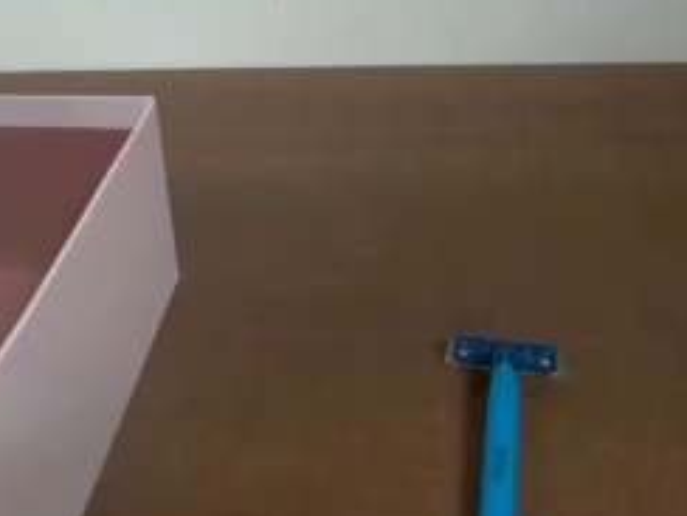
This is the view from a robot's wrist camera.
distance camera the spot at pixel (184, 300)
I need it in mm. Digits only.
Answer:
410
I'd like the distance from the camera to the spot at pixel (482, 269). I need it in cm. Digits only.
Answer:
42.5
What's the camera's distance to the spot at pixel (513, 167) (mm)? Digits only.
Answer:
500
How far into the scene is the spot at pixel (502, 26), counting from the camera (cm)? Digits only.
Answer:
60.0
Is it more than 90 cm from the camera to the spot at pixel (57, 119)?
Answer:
no
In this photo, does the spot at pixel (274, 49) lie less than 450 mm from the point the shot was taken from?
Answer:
no
